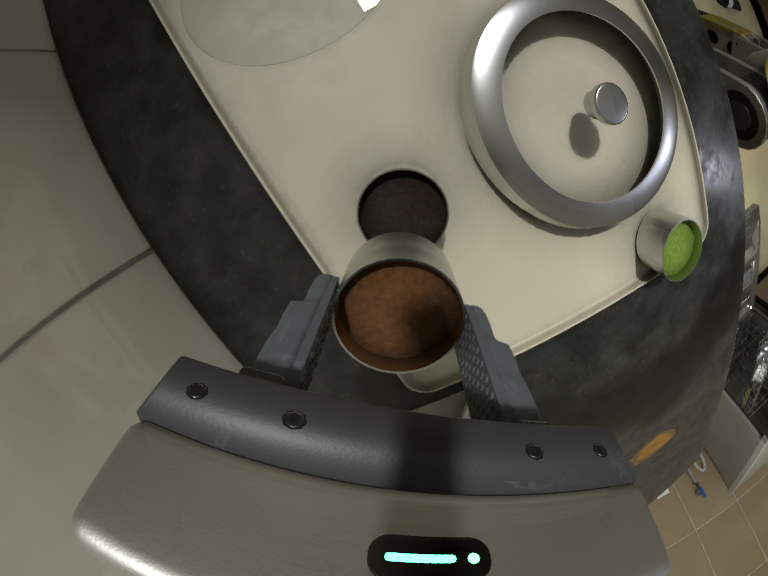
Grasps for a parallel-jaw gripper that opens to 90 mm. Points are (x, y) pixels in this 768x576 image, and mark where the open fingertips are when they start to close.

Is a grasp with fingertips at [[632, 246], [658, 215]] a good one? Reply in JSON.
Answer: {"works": false, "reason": "finger_hits_object"}

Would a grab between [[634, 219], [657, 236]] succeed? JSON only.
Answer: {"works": true}

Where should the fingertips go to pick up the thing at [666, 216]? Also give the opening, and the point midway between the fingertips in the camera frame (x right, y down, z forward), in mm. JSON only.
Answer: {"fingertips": [[639, 271], [660, 197]], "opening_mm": 73, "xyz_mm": [244, -48, 222]}

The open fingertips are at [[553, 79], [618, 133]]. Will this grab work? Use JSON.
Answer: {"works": true}

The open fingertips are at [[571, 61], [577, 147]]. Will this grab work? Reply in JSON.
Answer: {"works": true}

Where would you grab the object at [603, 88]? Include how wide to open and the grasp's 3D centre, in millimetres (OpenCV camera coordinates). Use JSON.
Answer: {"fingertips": [[581, 71], [595, 138]], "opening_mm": 51, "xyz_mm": [150, -133, 176]}

